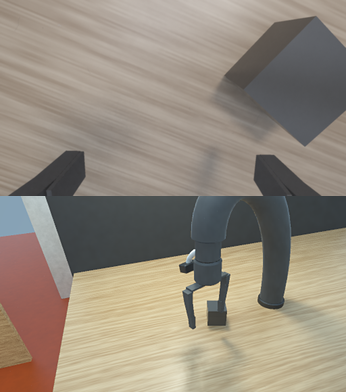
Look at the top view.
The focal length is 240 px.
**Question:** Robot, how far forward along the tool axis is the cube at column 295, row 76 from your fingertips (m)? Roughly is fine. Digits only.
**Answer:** 0.02

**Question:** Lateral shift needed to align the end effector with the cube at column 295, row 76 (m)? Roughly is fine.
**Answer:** 0.08 to the right

